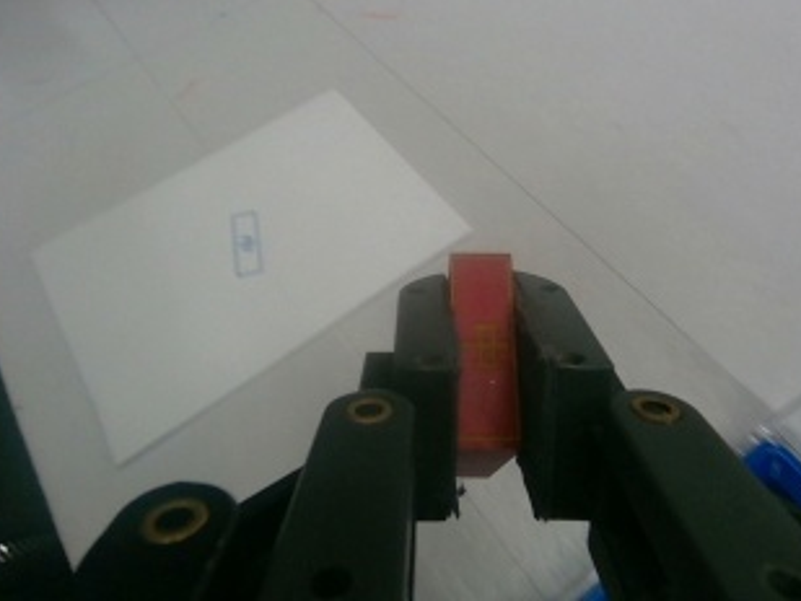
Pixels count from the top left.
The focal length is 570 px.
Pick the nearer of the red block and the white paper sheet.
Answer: red block
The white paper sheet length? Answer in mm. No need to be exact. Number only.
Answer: 147
